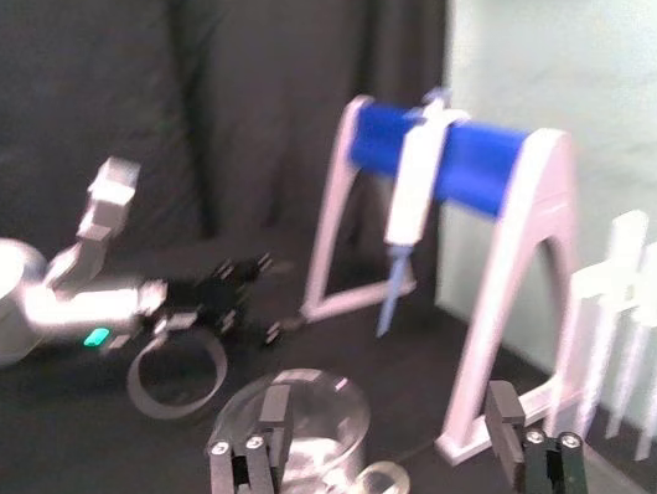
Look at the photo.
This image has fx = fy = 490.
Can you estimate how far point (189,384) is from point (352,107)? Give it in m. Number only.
0.365
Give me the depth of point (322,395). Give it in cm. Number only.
35.2
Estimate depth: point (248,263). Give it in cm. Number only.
52.4
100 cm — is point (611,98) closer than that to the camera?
Yes.
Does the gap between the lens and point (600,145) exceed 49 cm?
Yes.
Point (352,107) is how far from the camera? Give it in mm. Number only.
580
